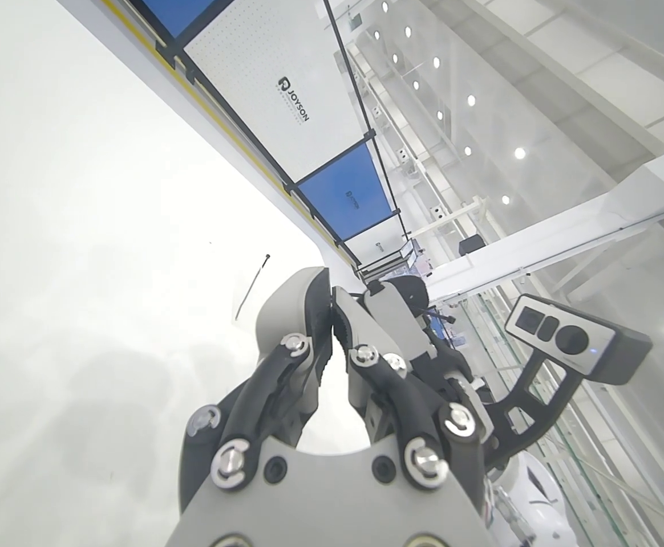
point (516,216) or point (300,343) farther away: Point (516,216).
point (624,142) depth from viewpoint: 9.5 ft.
point (291,9) camera depth: 4.4 ft.
